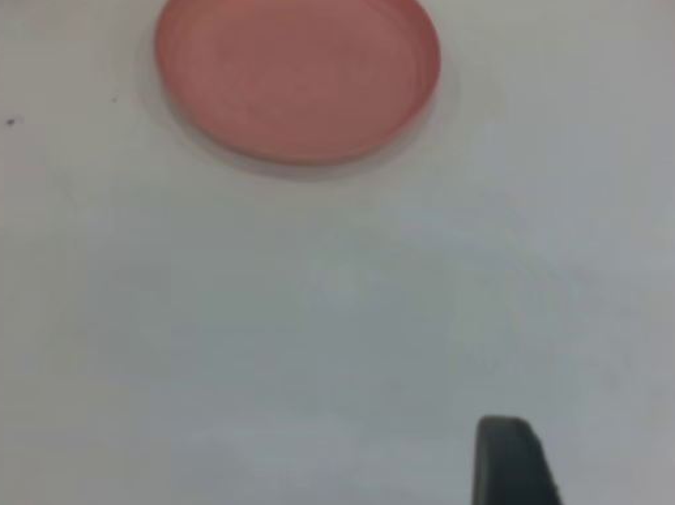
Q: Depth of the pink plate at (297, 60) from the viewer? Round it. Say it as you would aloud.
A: Fifty-eight centimetres.
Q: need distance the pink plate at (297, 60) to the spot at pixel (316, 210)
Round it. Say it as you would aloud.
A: Thirteen centimetres.
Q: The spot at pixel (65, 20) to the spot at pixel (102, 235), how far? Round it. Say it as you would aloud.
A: Nineteen centimetres.
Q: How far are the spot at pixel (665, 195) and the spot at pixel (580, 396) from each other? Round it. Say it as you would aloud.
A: Seventeen centimetres.
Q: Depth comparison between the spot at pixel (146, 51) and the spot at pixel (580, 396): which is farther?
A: The spot at pixel (146, 51).
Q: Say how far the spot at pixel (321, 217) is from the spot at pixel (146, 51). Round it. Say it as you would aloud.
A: Nineteen centimetres.
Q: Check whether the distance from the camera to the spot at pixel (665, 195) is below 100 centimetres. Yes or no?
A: Yes.
